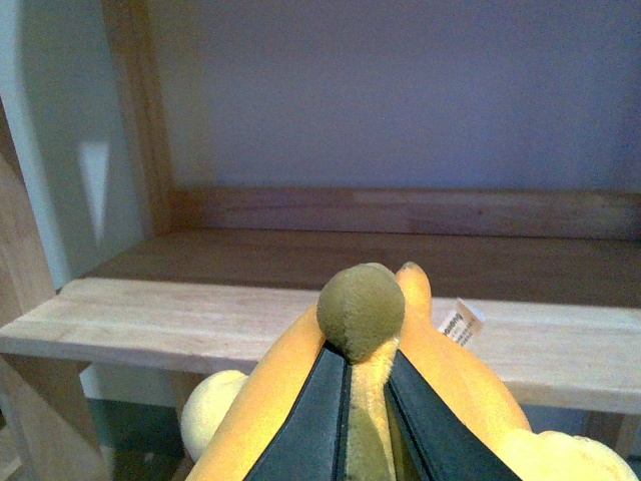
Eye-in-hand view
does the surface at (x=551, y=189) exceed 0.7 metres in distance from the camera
no

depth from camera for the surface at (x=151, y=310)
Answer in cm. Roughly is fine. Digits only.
35

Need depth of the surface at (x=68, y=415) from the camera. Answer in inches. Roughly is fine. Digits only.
15

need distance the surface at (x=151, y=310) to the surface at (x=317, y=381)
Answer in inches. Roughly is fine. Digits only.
12

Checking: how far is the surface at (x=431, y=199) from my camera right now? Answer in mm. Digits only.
502

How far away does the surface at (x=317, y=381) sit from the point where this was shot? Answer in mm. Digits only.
75

